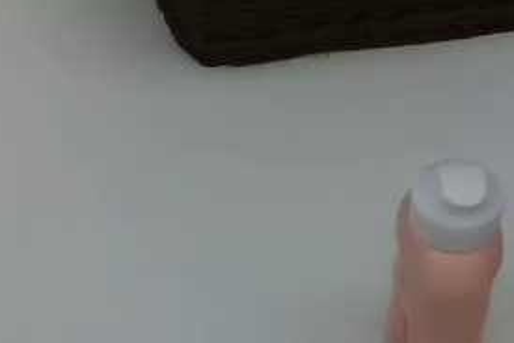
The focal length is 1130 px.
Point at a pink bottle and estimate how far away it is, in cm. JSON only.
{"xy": [451, 217], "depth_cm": 33.9}
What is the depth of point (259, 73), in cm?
54.1
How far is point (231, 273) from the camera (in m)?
0.471
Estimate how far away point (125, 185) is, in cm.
50.1
